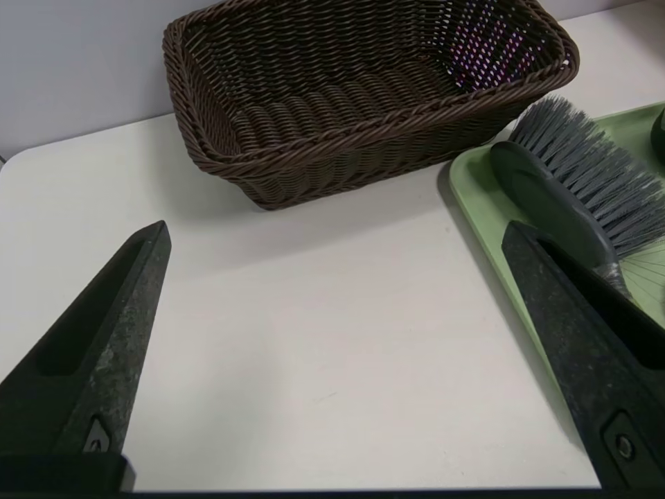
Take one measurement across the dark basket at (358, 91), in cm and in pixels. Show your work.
Real size ≈ 30.1 cm
Opposite edges: (178, 125), (557, 22)
Apparent size = sqrt((557 - 178)^2 + (125 - 22)^2) = 393 px
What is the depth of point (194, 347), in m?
0.342
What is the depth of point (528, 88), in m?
0.312
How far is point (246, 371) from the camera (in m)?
0.326
